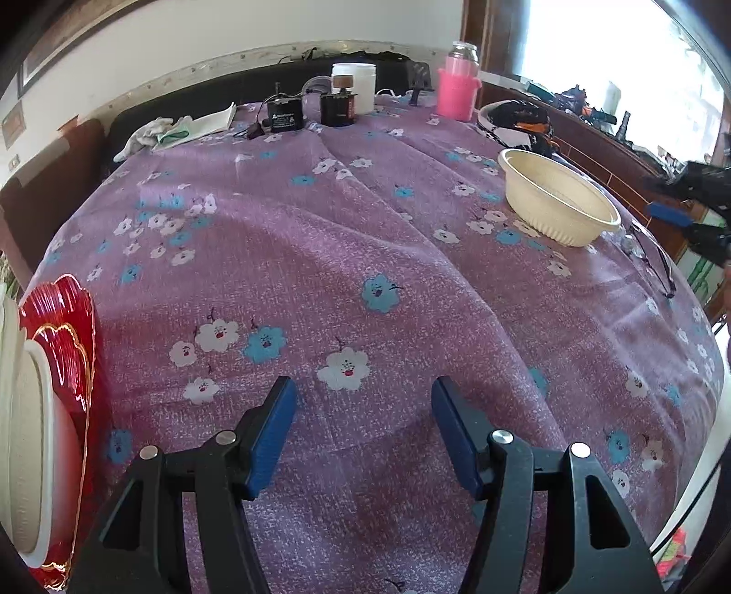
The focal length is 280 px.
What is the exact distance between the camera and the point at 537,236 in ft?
0.72

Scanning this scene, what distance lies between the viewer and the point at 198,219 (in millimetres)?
215

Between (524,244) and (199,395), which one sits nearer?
(199,395)

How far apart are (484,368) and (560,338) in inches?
2.78

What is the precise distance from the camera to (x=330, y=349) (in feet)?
0.46

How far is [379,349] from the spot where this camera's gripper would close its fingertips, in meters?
0.02

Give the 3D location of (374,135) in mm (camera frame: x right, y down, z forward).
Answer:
(14, -247, 348)

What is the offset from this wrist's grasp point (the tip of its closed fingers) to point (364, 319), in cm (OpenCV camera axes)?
(0.1, -2.9, 2.3)

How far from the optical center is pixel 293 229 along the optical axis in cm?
19.3

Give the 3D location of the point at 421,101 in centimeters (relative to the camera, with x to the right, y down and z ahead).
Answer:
(13.8, -50.2, 54.0)

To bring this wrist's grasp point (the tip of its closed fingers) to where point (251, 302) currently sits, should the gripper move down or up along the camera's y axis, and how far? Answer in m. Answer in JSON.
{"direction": "up", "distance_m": 0.038}

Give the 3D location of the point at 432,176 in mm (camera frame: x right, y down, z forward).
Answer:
(74, -141, 273)

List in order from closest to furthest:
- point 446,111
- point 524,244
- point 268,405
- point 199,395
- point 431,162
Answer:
point 268,405
point 199,395
point 524,244
point 431,162
point 446,111

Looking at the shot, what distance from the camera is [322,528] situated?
85mm

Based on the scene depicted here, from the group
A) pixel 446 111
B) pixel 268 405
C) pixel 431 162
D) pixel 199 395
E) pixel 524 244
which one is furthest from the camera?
pixel 446 111

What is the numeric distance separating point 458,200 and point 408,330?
6.44 inches

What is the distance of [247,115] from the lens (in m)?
0.46

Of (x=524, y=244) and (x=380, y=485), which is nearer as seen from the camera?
(x=380, y=485)

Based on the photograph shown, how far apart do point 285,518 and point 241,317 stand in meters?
0.11

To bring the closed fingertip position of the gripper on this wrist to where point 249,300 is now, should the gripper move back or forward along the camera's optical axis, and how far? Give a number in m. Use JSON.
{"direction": "forward", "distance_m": 0.028}

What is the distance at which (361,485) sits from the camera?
0.326ft

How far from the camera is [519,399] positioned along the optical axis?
0.373 ft

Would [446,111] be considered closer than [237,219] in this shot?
No

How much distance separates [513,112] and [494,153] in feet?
0.45

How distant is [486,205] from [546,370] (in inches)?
6.86

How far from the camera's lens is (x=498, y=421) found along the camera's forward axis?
0.11 m

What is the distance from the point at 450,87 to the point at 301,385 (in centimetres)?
59.6
